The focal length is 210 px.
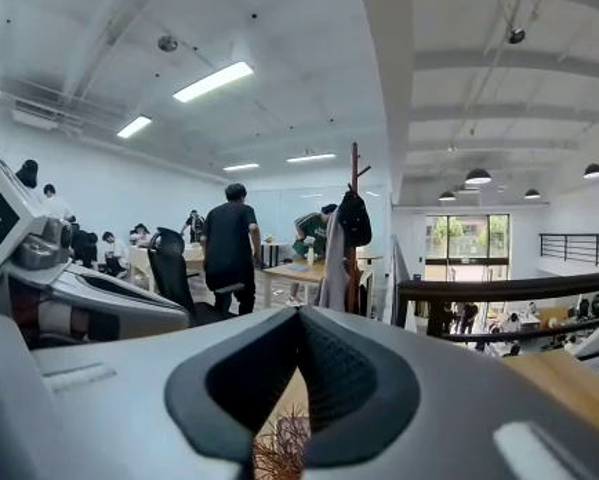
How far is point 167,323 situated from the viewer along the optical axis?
0.476 feet

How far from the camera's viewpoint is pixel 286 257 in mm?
5627

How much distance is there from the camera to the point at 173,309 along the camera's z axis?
0.501 feet

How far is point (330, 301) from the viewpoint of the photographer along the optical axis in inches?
44.56

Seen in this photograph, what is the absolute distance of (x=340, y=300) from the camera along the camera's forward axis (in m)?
1.120

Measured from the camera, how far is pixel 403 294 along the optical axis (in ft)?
2.712

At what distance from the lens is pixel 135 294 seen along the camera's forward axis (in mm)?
161

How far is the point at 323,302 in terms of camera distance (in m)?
1.142
